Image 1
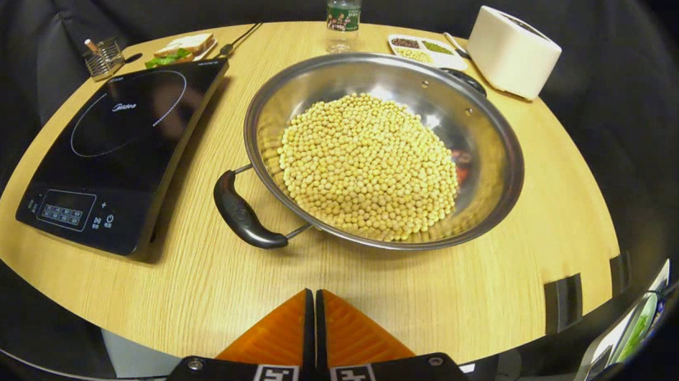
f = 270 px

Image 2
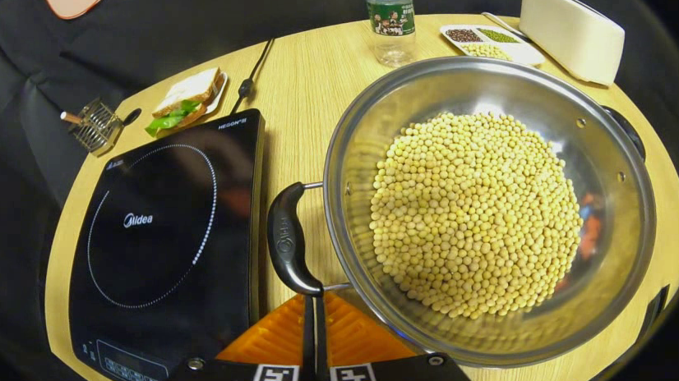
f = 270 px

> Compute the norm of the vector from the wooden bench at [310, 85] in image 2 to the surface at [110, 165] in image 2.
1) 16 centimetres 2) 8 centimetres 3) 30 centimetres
3
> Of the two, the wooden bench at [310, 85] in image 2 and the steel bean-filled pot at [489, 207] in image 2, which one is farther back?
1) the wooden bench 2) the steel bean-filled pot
1
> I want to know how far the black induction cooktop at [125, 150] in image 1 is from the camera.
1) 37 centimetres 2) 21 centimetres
2
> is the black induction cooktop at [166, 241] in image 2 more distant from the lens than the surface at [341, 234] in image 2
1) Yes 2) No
1
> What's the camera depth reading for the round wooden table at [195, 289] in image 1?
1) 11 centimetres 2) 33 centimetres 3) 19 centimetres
3
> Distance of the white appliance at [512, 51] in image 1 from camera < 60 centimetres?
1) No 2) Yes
2
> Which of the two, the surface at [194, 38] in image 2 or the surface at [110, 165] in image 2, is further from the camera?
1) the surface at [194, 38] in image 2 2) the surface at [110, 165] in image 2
1
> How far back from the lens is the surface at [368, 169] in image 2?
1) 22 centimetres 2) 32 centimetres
1
